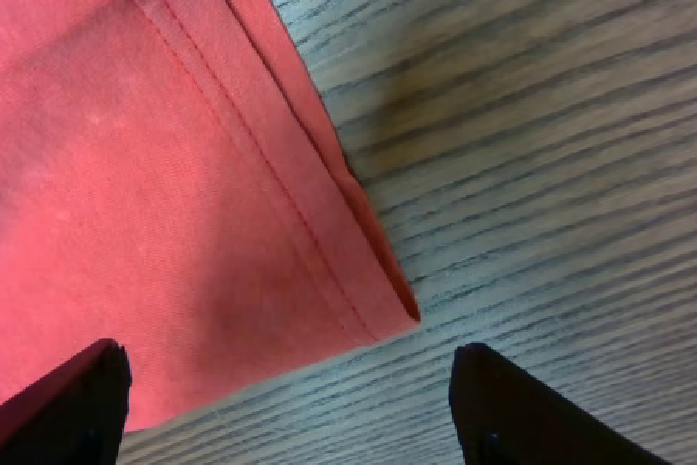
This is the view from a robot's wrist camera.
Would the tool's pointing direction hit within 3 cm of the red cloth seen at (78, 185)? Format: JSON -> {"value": false}
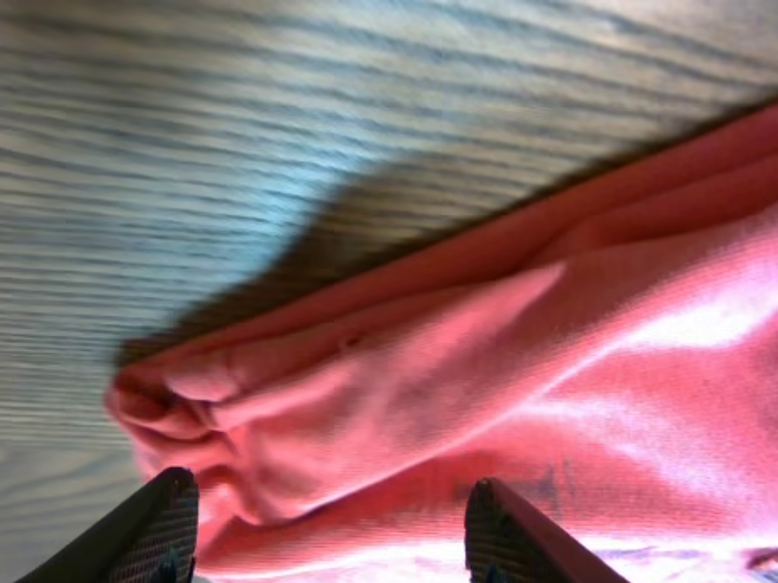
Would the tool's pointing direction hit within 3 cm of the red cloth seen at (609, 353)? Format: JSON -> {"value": false}
